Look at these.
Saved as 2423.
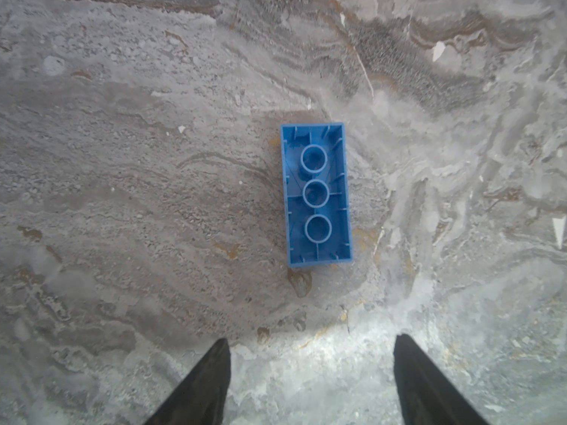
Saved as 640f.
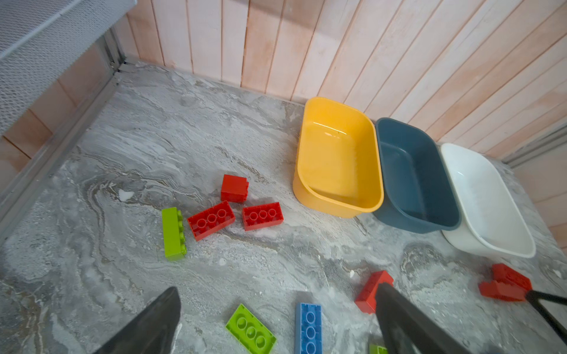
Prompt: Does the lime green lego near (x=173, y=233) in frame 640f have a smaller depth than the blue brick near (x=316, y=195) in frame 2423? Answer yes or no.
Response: No.

